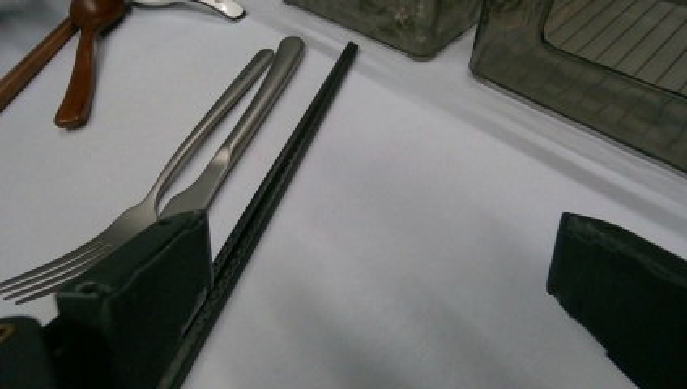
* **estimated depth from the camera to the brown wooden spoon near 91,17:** 27.9 cm
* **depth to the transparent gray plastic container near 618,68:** 18.7 cm
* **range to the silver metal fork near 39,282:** 15.4 cm
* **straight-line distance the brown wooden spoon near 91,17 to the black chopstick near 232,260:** 26.5 cm
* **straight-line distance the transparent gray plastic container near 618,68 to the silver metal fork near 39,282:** 30.2 cm
